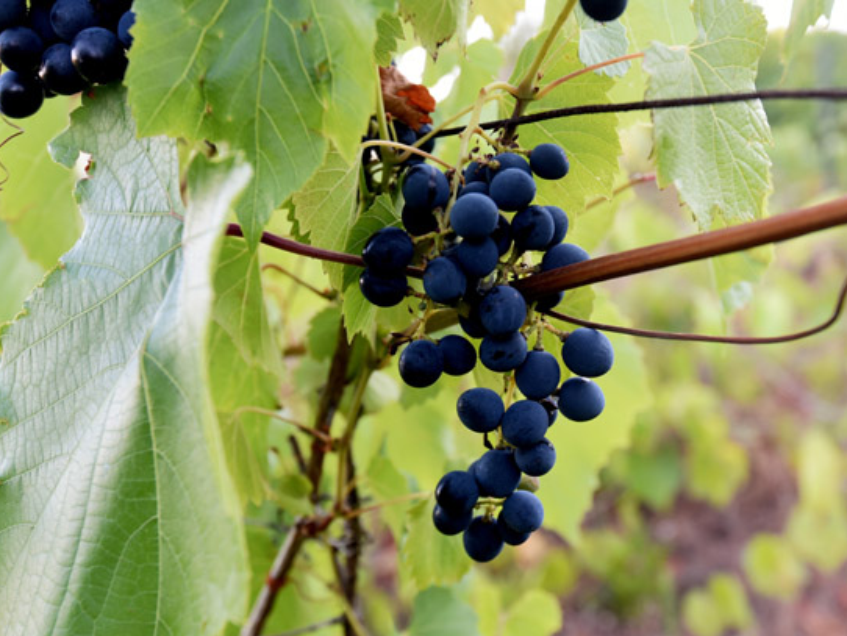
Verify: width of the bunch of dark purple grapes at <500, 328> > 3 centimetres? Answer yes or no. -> Yes
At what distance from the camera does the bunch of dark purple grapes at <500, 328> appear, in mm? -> About 305 millimetres
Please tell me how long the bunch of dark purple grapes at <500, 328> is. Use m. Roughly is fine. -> About 0.12 metres
